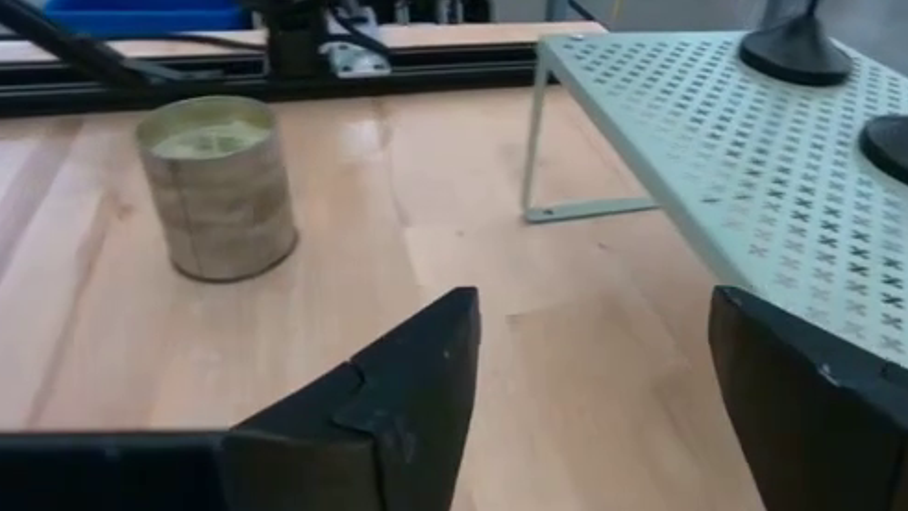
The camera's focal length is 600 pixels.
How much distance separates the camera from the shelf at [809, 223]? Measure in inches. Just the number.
9.1
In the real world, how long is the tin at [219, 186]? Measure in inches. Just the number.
4.5
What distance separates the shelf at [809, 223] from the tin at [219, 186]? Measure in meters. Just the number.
0.296
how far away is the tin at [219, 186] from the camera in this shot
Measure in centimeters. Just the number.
32.7
